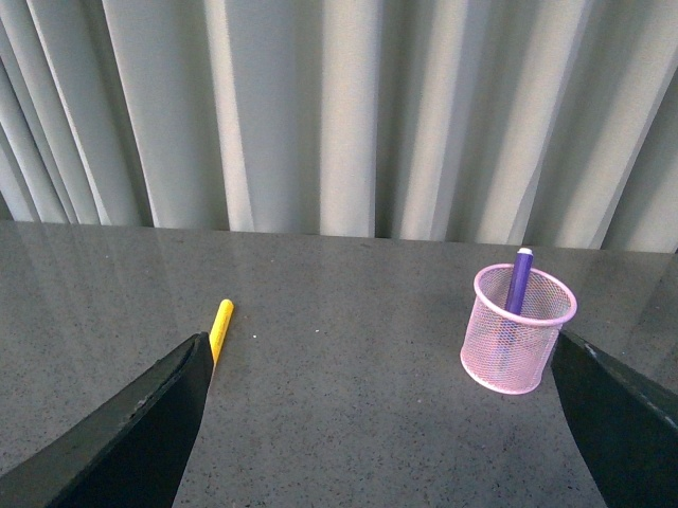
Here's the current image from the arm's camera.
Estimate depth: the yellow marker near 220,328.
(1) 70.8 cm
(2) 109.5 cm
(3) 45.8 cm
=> (3)
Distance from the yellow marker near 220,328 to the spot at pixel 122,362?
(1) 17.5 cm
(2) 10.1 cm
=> (2)
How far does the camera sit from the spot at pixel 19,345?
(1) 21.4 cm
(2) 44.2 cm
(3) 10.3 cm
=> (2)
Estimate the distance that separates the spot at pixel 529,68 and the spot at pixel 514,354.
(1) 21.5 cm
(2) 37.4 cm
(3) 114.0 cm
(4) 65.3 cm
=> (2)
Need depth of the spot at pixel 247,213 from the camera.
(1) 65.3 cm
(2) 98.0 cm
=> (1)
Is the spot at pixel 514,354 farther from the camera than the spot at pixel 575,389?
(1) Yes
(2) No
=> (1)
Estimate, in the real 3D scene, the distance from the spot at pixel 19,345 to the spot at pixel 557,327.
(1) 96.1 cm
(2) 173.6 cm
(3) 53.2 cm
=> (3)
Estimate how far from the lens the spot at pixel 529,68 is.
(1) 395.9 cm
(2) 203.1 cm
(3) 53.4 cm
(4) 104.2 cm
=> (3)
